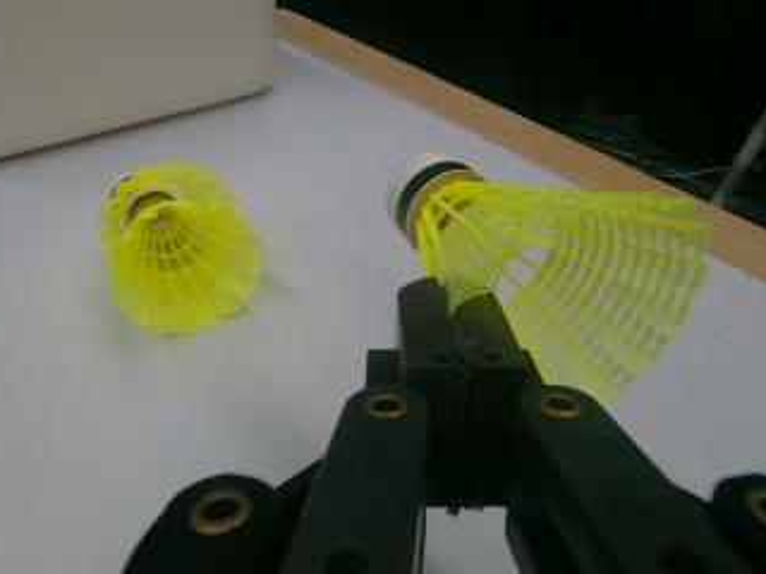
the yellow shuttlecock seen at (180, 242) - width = 6 cm.
